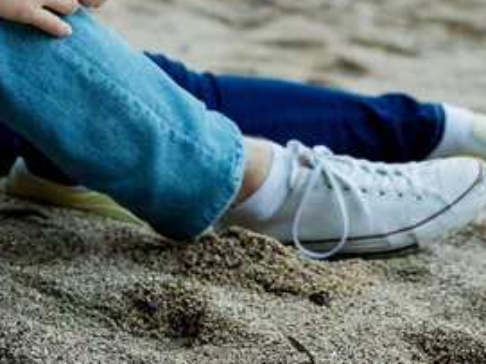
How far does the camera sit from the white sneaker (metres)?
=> About 1.45 m from the camera.
